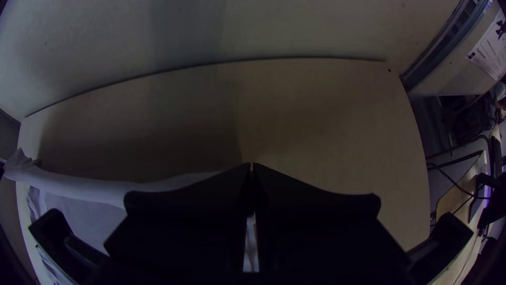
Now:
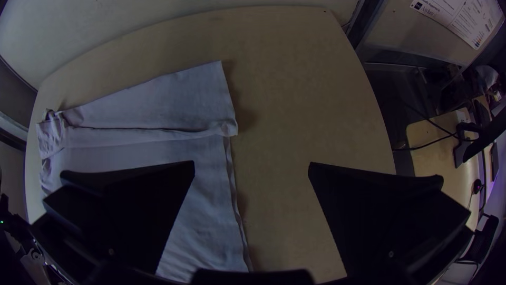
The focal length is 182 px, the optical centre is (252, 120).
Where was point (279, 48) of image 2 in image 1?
[339, 163]
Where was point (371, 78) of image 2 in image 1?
hidden
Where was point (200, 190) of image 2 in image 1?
out of view
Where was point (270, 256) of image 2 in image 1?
out of view
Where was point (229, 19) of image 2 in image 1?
[253, 88]
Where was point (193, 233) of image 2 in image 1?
out of view
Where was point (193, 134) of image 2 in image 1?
out of view
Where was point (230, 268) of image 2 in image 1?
out of view
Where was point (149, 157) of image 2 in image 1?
out of view
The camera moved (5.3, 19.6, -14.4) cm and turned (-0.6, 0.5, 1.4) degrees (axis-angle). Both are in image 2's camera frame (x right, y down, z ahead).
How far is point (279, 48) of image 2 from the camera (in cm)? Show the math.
Match in image 1: (339, 163)
Lens distortion: too large to triangulate
Depth by eye ≈ 34.8 cm
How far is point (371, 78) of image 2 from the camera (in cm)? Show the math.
Match in image 1: hidden, so can't triangulate
Depth by eye ≈ 131.2 cm
